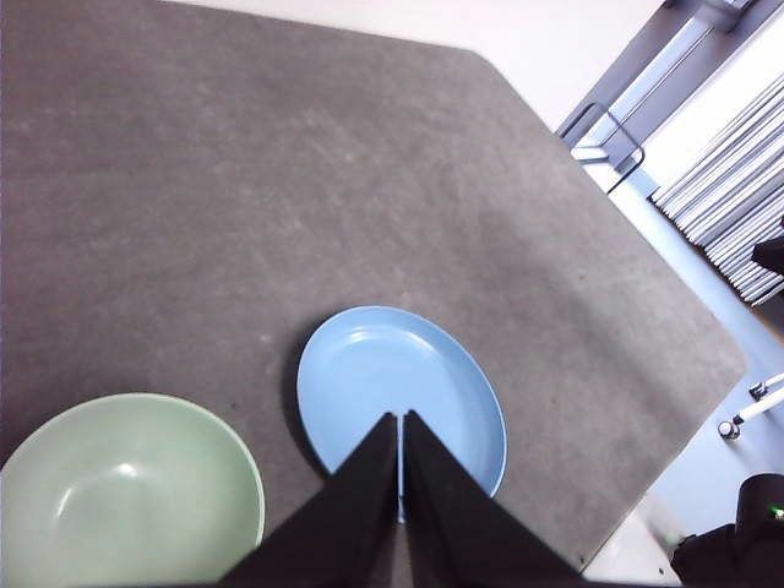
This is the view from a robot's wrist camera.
the blue plate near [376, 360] L-R distance from jaws: left: 2.4 centimetres
sideways and up-down end effector shift to the green bowl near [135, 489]: left: 16.8 centimetres and down: 16.7 centimetres
